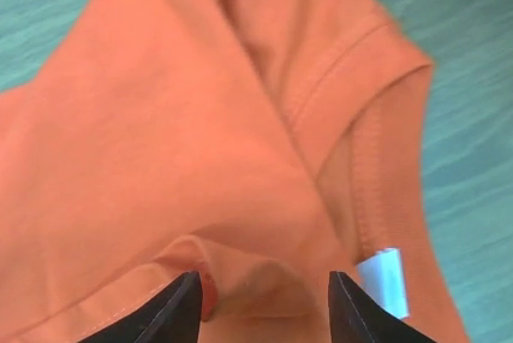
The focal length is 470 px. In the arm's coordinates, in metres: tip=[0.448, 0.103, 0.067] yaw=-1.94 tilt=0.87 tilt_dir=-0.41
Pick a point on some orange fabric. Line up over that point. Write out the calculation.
Orange fabric: pixel (219, 124)
Spot straight below the gripper: (262, 276)
Gap right in the image: about -0.017 m
Gap up in the image: about 0.060 m
Image right, in the arm's axes = (cos(yaw), sin(yaw)) = (cos(-1.94), sin(-1.94)) = (-0.361, -0.933)
Image up, in the arm's axes = (-sin(yaw), cos(yaw)) = (0.933, -0.361)
Move = gap right * image right + gap up * image up = -0.017 * (-0.361, -0.933) + 0.060 * (0.933, -0.361) = (0.062, -0.006) m
New position = tip + move = (0.448, 0.103) + (0.062, -0.006) = (0.510, 0.097) m
Length of the move = sqrt(0.062^2 + (-0.006)^2) = 0.062 m
Lined up already (within 0.02 m)? 0.062 >= 0.02, so no
